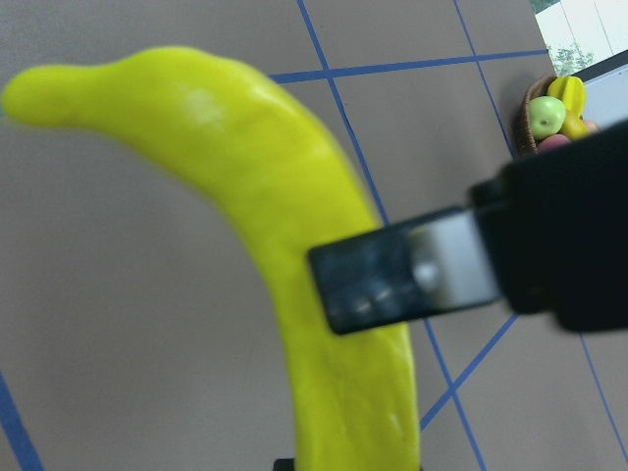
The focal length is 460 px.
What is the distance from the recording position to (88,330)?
0.991 ft

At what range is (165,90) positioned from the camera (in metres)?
0.124

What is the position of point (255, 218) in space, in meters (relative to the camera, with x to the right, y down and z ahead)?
(-0.017, -0.006, 0.132)

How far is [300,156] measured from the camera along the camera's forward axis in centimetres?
12.9

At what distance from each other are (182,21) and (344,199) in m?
0.350

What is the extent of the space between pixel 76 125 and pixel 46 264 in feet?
0.657

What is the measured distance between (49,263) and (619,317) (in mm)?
312

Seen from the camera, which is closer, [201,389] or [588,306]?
[588,306]

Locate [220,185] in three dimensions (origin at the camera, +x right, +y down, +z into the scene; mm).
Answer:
(-27, -15, 132)

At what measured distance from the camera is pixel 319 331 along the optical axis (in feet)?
0.425

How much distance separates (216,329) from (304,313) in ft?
0.817

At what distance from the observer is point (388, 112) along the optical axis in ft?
1.903

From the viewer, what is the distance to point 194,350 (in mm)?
347

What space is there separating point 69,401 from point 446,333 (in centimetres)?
42.2

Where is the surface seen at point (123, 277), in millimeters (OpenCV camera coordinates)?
(-136, 28, 324)

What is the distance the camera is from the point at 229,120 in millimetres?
125

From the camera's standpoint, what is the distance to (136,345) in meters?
0.320

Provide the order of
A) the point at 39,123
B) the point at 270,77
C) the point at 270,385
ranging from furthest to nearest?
the point at 270,77 → the point at 270,385 → the point at 39,123

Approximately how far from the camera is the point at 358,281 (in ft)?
0.356

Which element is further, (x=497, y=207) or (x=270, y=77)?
(x=270, y=77)

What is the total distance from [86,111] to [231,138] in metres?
0.042

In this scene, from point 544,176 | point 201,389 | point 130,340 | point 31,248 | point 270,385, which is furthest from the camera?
point 270,385

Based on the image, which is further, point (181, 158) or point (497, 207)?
point (181, 158)
